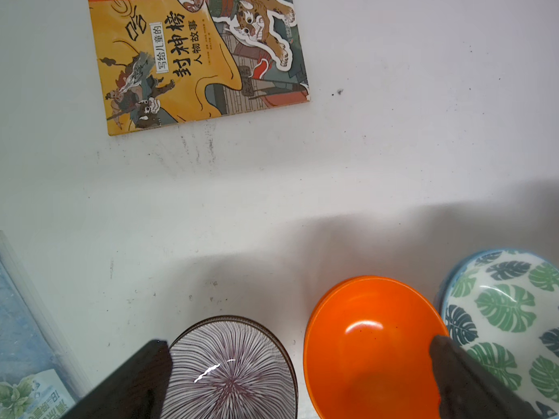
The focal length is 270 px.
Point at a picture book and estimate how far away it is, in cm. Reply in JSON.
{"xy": [199, 52], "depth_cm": 31.5}
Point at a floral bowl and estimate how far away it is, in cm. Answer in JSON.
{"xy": [508, 303], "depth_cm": 25.8}
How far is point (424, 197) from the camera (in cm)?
30.2
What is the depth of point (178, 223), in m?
0.29
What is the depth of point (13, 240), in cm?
28.3
